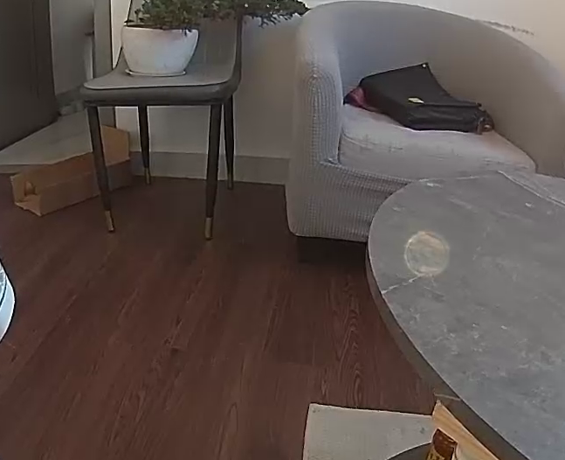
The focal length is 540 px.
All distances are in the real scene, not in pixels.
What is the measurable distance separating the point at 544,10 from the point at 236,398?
1.562 meters

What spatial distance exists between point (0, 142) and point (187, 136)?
1.124 metres

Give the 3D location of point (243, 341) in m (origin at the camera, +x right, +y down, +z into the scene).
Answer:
(-0.080, 0.227, 1.080)

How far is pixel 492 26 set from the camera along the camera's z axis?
5.250 ft

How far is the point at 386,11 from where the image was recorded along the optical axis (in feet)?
5.048

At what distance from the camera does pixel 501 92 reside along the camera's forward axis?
1355 mm

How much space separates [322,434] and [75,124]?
2328mm

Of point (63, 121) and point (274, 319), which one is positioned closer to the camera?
point (274, 319)

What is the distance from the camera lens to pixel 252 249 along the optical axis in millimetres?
1457

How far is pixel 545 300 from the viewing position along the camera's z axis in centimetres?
29.8

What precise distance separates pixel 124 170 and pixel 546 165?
134.6cm

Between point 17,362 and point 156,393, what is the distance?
0.312 meters

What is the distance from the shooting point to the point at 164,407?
892mm

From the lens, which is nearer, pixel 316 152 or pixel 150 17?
pixel 316 152

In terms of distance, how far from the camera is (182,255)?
140.2 cm

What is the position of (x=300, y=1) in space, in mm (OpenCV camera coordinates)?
(62, -694, 1520)

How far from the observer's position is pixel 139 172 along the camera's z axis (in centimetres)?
193.6

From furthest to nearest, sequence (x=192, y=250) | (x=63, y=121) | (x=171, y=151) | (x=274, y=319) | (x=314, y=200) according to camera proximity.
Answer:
(x=63, y=121), (x=171, y=151), (x=192, y=250), (x=314, y=200), (x=274, y=319)

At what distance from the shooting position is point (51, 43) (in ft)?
8.667

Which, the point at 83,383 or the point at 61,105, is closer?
the point at 83,383

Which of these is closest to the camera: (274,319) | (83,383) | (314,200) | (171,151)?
(83,383)

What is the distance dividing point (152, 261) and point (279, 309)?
387mm

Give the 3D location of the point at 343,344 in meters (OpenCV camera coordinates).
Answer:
(0.128, 0.234, 1.092)
